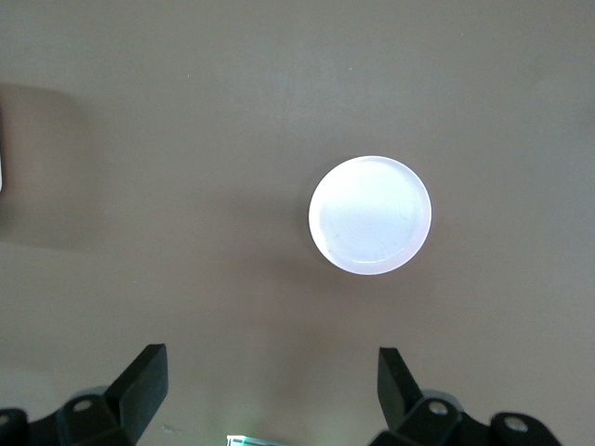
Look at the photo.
**Question:** Is there a white round plate in this image? Answer yes or no.
**Answer:** yes

